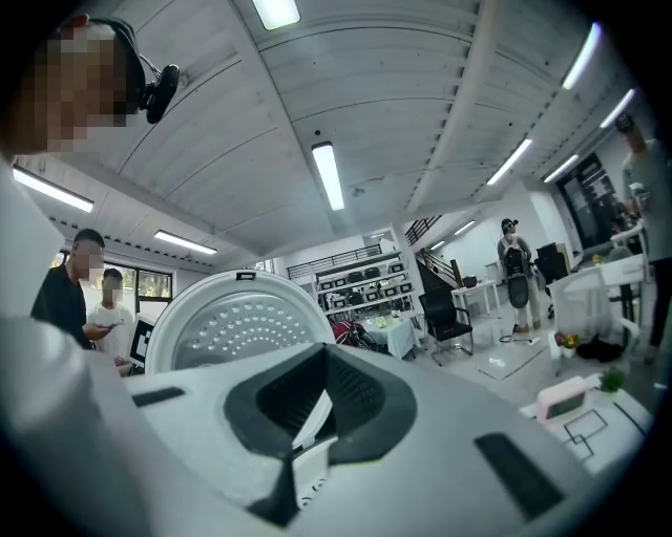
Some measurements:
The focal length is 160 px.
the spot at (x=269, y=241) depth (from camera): 3.61m
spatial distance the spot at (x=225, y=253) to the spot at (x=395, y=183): 4.04m
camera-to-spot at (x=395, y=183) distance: 2.44m
